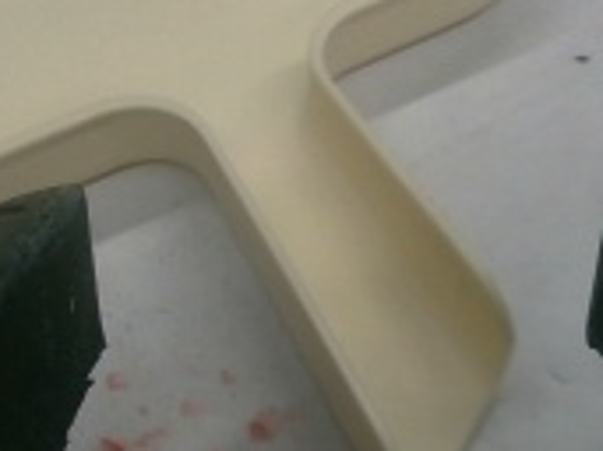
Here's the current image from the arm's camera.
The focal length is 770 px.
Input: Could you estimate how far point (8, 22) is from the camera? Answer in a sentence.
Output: Measured from the camera, point (8, 22) is 0.185 metres away.
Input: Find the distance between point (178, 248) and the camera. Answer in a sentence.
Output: The camera sees point (178, 248) at a depth of 0.148 metres.
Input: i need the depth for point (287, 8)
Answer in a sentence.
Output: In this image, the depth of point (287, 8) is roughly 0.182 metres.
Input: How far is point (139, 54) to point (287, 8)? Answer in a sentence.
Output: Point (287, 8) lies at a distance from point (139, 54) of about 0.036 metres.
